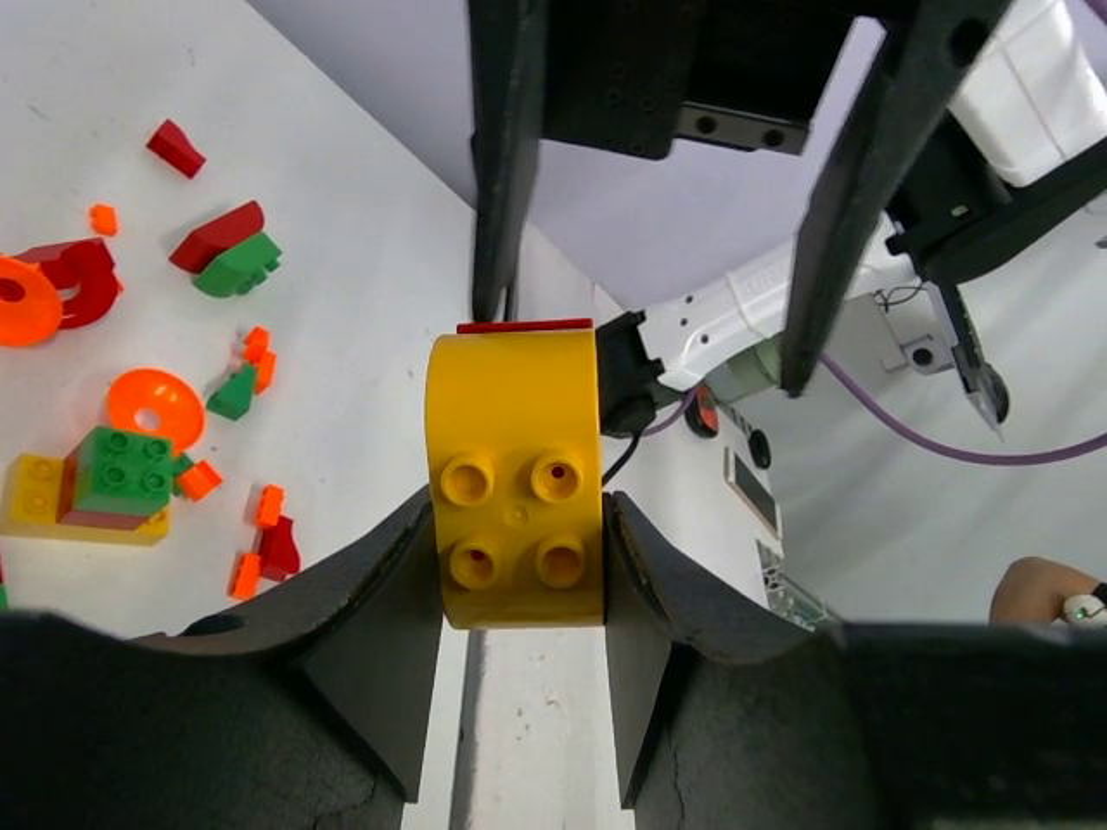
Confirm or deny: the yellow brick seen at (512, 407) is wider than 55 mm. (yes/no)
no
Camera-wise, the yellow brick seen at (512, 407) or the green brick seen at (125, 467), which is closer?
the yellow brick
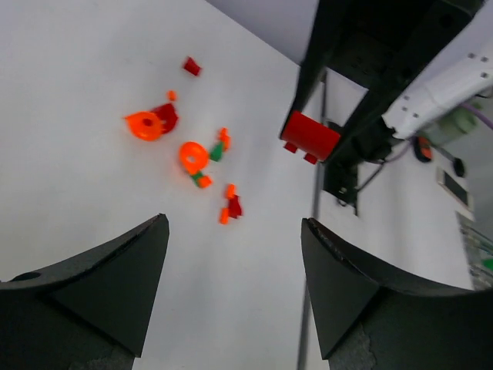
Confirm or deny: the orange disc seen at (144, 123) is wider than 110 mm. (yes/no)
no
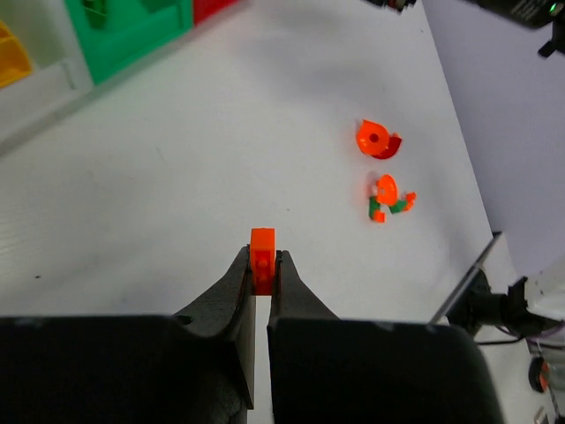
Confirm or deny: the small orange lego seen at (375, 141) is wider than 30 mm. (yes/no)
yes
